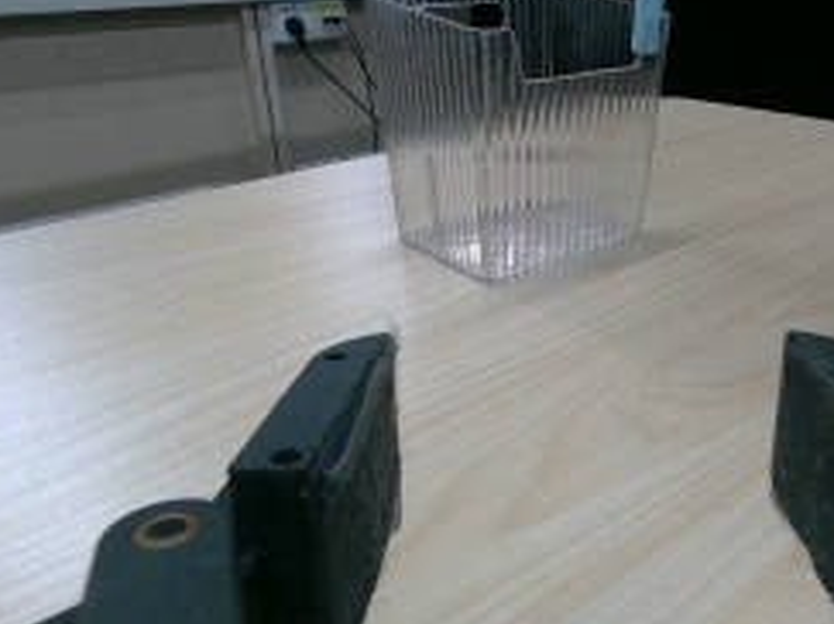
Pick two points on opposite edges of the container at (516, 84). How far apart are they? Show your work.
Physical size ≈ 12.1 cm
Edges: (385, 140), (652, 115)
Size in pixels = √((652 − 385)² + (140 − 115)²) = 268 px
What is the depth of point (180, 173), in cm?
152.3
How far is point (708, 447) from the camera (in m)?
0.222
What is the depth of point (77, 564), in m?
0.179
